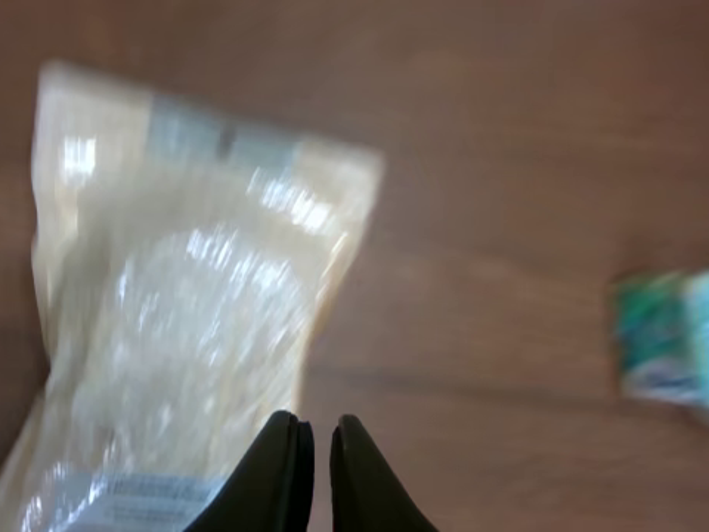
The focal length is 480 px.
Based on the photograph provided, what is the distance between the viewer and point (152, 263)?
0.641 ft

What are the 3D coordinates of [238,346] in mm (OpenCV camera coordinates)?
(-51, 35, 207)

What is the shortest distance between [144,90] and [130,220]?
0.077m

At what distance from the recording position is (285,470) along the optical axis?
73 mm

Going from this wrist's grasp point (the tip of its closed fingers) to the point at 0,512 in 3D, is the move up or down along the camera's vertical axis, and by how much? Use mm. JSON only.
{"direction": "down", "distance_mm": 61}

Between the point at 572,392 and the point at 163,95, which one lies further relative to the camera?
the point at 572,392

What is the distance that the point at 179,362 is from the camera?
19.7 centimetres

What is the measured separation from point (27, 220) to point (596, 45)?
0.362m

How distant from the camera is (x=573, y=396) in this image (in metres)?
0.309

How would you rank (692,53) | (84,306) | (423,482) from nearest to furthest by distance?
(84,306) < (423,482) < (692,53)

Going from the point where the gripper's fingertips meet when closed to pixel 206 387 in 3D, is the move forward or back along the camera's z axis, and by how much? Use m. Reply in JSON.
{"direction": "forward", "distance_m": 0.106}

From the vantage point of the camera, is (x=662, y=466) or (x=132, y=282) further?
(x=662, y=466)

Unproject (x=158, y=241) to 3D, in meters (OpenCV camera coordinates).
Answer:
(-0.083, -0.010, 0.198)

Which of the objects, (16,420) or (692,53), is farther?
(692,53)

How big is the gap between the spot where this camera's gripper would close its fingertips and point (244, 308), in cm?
12.3

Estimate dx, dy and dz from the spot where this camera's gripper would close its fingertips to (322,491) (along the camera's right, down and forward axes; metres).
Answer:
(-0.008, 0.084, 0.155)

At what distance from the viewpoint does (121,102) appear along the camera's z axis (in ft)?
0.665

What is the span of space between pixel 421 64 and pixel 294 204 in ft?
0.412

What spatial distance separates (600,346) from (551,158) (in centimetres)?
12.4

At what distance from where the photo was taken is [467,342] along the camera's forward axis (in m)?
0.286

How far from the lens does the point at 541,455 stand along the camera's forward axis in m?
0.298

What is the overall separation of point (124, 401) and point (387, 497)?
160 millimetres

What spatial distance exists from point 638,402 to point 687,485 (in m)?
0.069

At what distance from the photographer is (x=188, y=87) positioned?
240 millimetres

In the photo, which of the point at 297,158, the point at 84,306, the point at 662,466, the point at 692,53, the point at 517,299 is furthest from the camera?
the point at 692,53

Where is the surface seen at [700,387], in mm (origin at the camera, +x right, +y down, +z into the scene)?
(195, 69, 285)

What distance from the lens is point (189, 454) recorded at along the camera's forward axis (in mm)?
196
